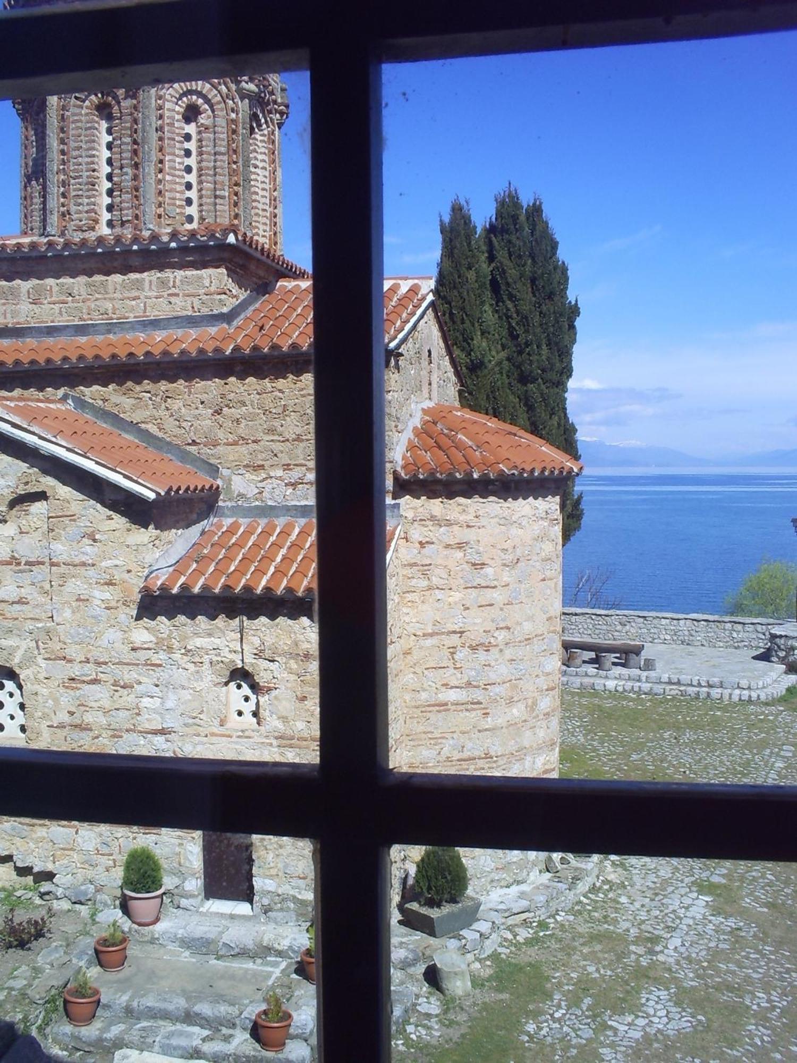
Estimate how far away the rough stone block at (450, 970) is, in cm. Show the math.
Edges: (453, 949), (453, 997)
Physical size ≈ 27.8 cm
Size in the image = 997 - 949 = 48 px
Focal length ≈ 920 px
Distance from the camera = focal length * physical size / size in the image = 920 * 27.8 / 48 = 532.8 cm
